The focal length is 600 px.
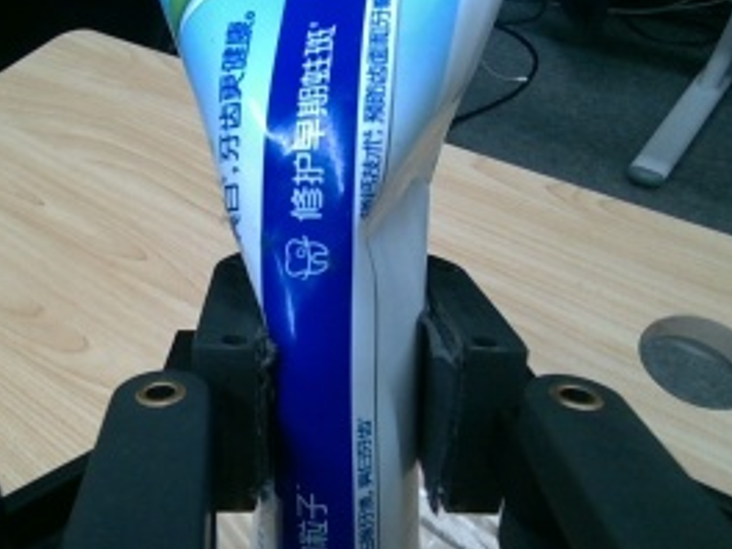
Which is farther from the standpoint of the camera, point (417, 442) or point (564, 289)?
point (564, 289)

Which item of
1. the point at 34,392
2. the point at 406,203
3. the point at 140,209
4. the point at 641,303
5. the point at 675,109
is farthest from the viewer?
the point at 675,109

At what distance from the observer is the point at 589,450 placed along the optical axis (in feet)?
0.216

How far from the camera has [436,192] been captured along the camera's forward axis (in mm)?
367

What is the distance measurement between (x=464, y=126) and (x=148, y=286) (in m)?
1.216

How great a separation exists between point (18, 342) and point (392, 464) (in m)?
0.295

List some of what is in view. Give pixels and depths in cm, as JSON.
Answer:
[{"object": "toothpaste tube", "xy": [328, 156], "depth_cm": 7.7}]

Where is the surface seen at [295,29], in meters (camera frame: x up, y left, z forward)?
(0.032, 0.009, 0.078)

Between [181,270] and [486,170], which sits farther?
[486,170]

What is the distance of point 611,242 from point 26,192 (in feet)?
1.189

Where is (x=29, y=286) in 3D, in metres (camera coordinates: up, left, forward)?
(-0.007, 0.196, 0.329)

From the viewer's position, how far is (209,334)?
7.7 centimetres

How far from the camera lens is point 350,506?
0.257 ft

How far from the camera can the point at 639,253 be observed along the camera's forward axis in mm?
333

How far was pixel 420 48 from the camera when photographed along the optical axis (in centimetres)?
7.8

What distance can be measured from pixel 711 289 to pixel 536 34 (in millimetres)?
1520

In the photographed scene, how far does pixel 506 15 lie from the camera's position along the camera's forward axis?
5.711 feet

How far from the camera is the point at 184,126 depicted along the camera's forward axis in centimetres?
41.9
